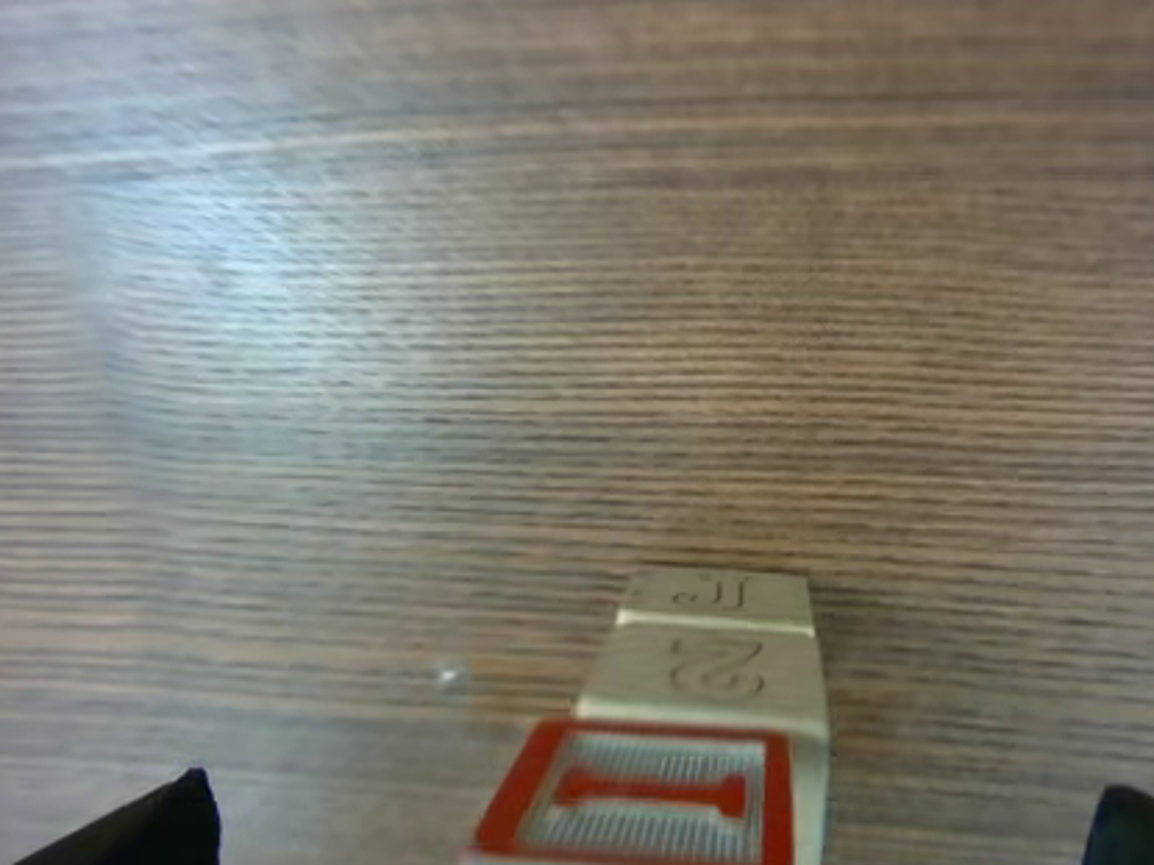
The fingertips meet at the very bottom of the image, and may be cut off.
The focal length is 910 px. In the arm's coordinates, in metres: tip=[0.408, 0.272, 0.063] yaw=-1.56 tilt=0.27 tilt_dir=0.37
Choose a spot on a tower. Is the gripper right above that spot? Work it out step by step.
Tower: pixel (646, 807)
Where the gripper would land: (648, 830)
Error right in the image ≈ 0.000 m
Error up in the image ≈ 0.006 m
Image right, in the arm's axes = (cos(yaw), sin(yaw)) = (cos(-1.56), sin(-1.56)) = (0.011, -1.000)
Image up, in the arm's axes = (-sin(yaw), cos(yaw)) = (1.000, 0.011)
Move = error right * image right + error up * image up = 0.000 * (0.011, -1.000) + 0.006 * (1.000, 0.011) = (0.006, 0.000) m
Target = tip + move = (0.408, 0.272) + (0.006, 0.000) = (0.414, 0.272) m
Distance to move = sqrt(0.006^2 + 0.000^2) = 0.006 m
Lined up (within 0.02 m)? 0.006 < 0.02, so yes
